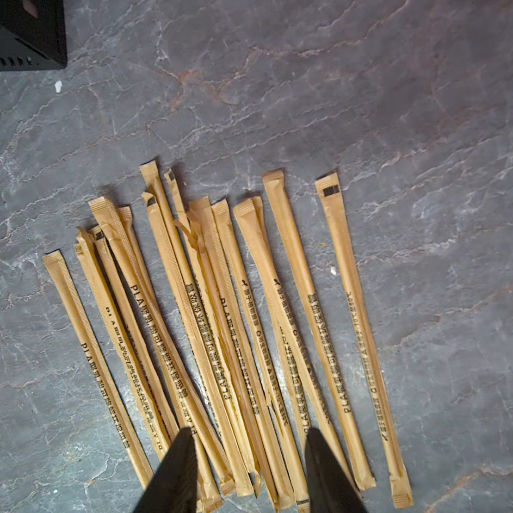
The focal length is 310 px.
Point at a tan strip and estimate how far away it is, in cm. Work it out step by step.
Pixel: (327, 186)
Endpoints: (325, 177), (406, 506)
Span in the image = √((406 − 325)² + (506 − 177)²) = 339 px
Physical span ≈ 24.0 cm
Depth = focal length × physical span ÷ span in the image = 310 × 24.0 ÷ 339 = 21.9 cm
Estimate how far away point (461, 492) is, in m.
0.243
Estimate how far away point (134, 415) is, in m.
0.265
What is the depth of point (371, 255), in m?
0.221
